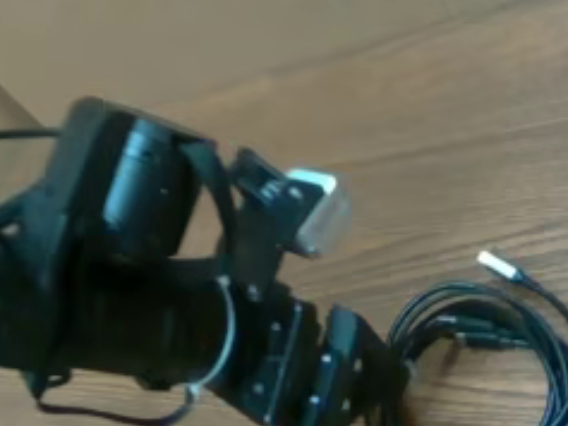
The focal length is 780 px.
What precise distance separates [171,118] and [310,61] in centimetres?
21.1

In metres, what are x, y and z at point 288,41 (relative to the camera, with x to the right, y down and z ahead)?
(0.004, -0.193, 0.867)

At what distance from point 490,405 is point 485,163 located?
0.204 m

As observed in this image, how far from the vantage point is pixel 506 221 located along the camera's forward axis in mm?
599

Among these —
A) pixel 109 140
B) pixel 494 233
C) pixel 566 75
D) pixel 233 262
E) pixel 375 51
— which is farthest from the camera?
pixel 375 51

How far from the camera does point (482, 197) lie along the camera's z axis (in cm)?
62.4

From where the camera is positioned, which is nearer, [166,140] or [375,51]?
[166,140]

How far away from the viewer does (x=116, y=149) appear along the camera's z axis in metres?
0.337

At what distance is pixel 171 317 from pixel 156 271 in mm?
23

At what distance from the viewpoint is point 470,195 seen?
24.89 inches

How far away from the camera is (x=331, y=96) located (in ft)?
2.662

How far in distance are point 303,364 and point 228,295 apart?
0.051 meters

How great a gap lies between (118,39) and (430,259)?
1.717 feet

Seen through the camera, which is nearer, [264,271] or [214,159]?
[214,159]

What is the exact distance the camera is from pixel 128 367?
36.6cm

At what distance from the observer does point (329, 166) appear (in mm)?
747

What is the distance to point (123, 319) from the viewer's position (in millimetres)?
356

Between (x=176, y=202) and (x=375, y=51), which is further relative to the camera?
(x=375, y=51)

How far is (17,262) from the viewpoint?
0.327 metres

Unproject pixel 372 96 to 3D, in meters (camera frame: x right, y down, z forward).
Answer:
(0.085, -0.116, 0.776)

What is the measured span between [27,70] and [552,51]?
70.8 centimetres

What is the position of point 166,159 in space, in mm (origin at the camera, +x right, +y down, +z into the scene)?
(-53, -24, 342)

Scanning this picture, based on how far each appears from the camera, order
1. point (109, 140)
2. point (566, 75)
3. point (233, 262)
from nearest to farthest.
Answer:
point (109, 140) < point (233, 262) < point (566, 75)
